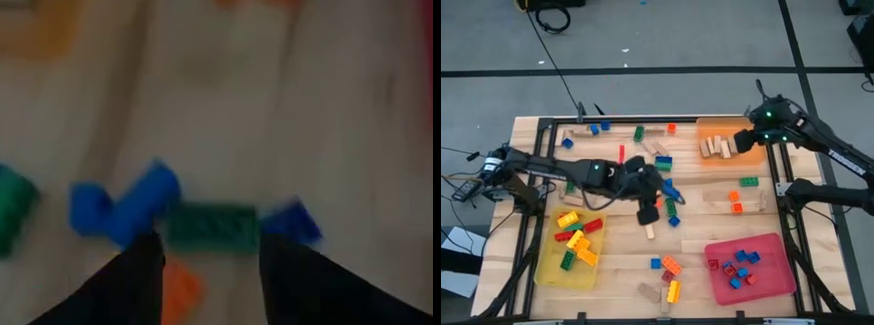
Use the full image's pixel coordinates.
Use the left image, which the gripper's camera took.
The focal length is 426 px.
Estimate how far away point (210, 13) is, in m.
0.38
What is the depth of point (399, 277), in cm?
29.6
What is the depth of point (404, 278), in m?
0.30
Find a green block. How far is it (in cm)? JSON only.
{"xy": [213, 225], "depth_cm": 30.0}
